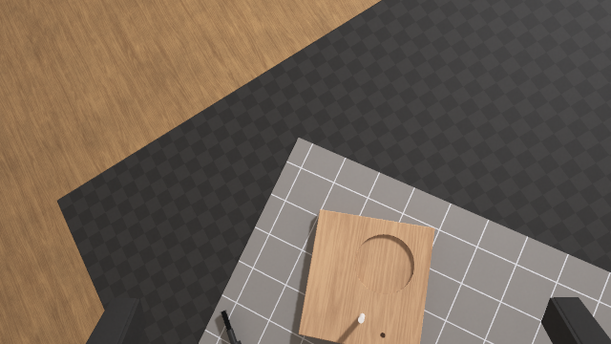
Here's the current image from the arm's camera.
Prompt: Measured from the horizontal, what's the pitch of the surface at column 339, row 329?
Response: 0°.

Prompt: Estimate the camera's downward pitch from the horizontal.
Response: 76°.

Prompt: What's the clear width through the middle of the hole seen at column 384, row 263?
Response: 48mm.

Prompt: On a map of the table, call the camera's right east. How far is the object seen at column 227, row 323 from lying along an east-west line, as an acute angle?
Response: 68°.

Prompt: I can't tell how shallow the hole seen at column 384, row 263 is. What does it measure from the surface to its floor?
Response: 3mm.

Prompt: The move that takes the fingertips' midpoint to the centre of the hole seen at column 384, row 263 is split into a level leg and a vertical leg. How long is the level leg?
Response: 20mm.

